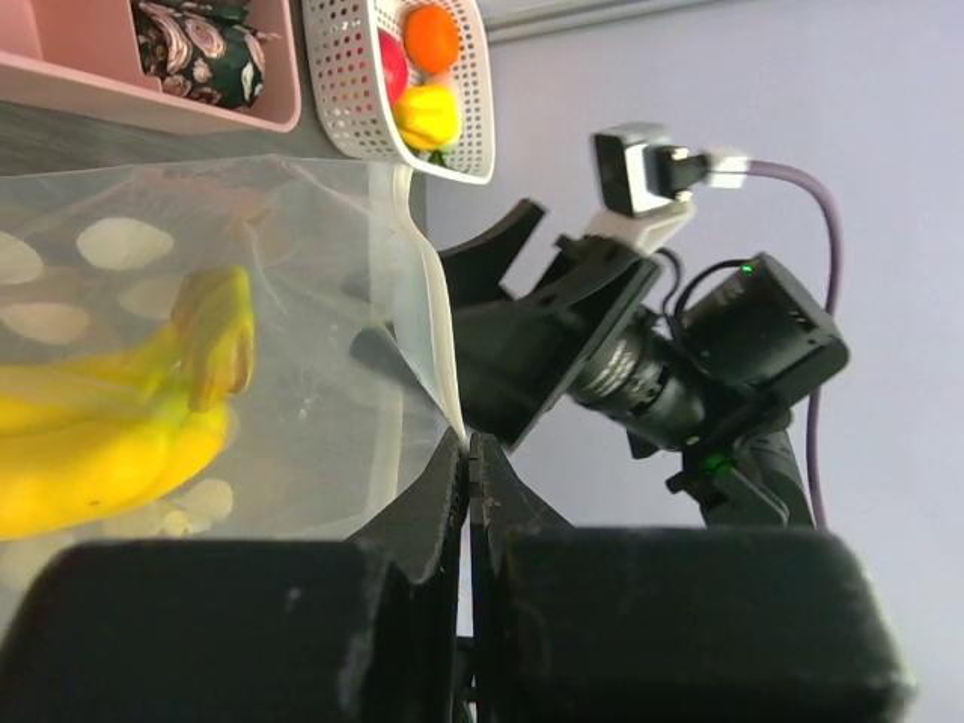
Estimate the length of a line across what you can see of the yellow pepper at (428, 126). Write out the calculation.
Actual span ≈ 7.0 cm
Edge pixels: (421, 87), (433, 149)
Span in the image = √((433 - 421)² + (149 - 87)²) = 63 px
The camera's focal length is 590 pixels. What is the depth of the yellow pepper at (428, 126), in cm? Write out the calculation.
Depth = focal length × actual span / span in the image = 590 × 7.0 / 63 = 65.6 cm
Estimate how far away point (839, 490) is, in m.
0.718
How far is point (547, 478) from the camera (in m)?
0.841
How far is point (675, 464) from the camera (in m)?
0.782
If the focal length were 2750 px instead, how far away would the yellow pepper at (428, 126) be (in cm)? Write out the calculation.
Depth = focal length × actual span / span in the image = 2750 × 7.0 / 63 = 305.6 cm
